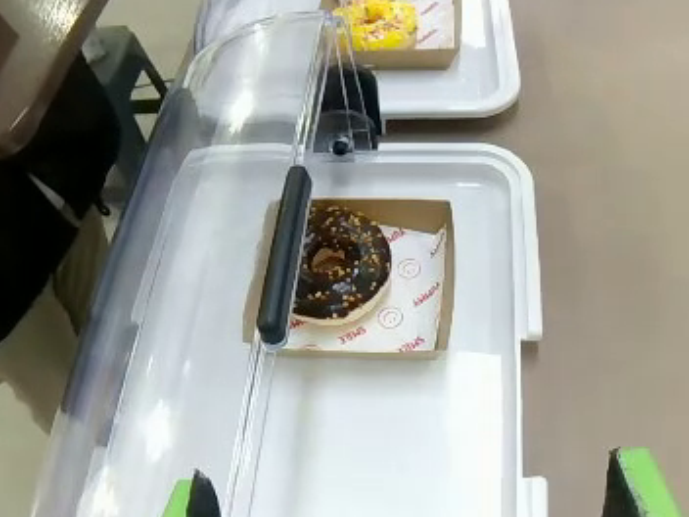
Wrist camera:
[request] Next: the yellow donut at (378, 16) or the white tray at (370, 453), which is closer to the camera?
[reply] the white tray
[request] How far into the scene is the chocolate donut at (345, 261), counting from the camera? No need to be exact. Say it as you would aloud.
[reply] fifty-one centimetres
[request] I need to know: is pixel (682, 361) over 100 centimetres from the camera?
[reply] no
